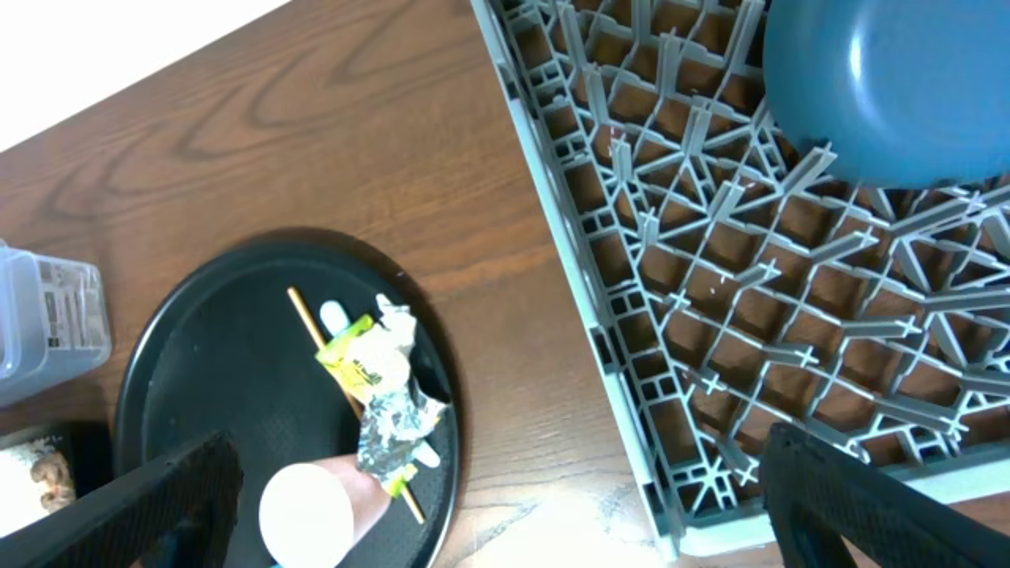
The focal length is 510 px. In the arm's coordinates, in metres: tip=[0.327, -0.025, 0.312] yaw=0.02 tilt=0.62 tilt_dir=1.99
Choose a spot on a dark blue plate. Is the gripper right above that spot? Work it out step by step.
Dark blue plate: at (884, 79)
Where the gripper would land: (601, 388)
Error right in the image ≈ 0.155 m
Error up in the image ≈ 0.167 m
Image right, in the arm's axes = (cos(yaw), sin(yaw)) = (cos(0.02), sin(0.02)) = (1.000, 0.020)
Image up, in the arm's axes = (-sin(yaw), cos(yaw)) = (-0.020, 1.000)
Move = error right × image right + error up × image up = 0.155 × (1.000, 0.020) + 0.167 × (-0.020, 1.000) = (0.152, 0.170) m
Goal = tip + move = (0.327, -0.025) + (0.152, 0.170) = (0.479, 0.145) m
Length of the move = √(0.152² + 0.170²) = 0.228 m
Lined up (within 0.02 m)? 0.228 ≥ 0.02, so no
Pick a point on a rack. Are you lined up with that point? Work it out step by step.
Rack: at (632, 254)
Where the gripper would land: (601, 388)
Error right in the image ≈ 0.018 m
Error up in the image ≈ 0.096 m
Image right, in the arm's axes = (cos(yaw), sin(yaw)) = (cos(0.02), sin(0.02)) = (1.000, 0.020)
Image up, in the arm's axes = (-sin(yaw), cos(yaw)) = (-0.020, 1.000)
Move = error right × image right + error up × image up = 0.018 × (1.000, 0.020) + 0.096 × (-0.020, 1.000) = (0.016, 0.096) m
Goal = tip + move = (0.327, -0.025) + (0.016, 0.096) = (0.343, 0.071) m
Length of the move = √(0.016² + 0.096²) = 0.097 m
Lined up (within 0.02 m)? 0.097 ≥ 0.02, so no
